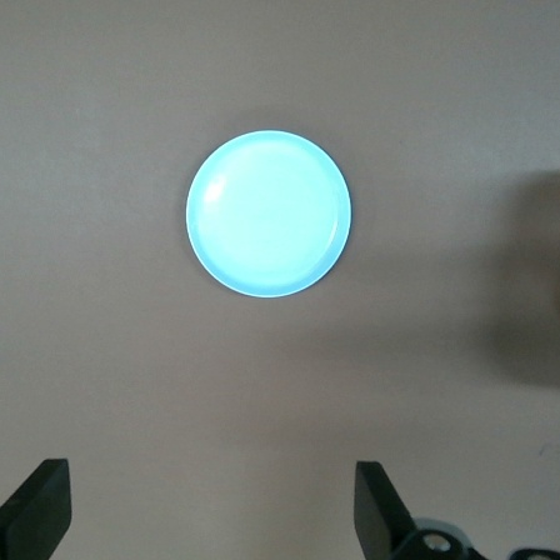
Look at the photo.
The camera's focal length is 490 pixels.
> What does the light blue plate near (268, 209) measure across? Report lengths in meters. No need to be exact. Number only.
0.19
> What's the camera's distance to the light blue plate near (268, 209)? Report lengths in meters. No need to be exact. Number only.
0.56
